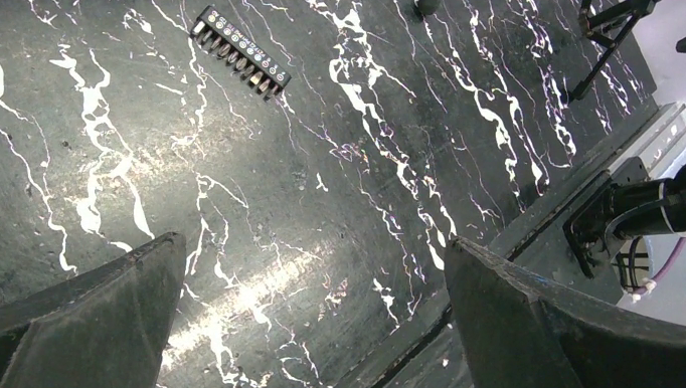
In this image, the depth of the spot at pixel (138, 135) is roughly 10.7 in.
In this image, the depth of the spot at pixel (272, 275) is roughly 11.9 in.
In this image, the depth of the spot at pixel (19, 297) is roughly 8.9 in.
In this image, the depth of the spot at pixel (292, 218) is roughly 12.5 in.
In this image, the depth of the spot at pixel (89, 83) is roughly 10.2 in.
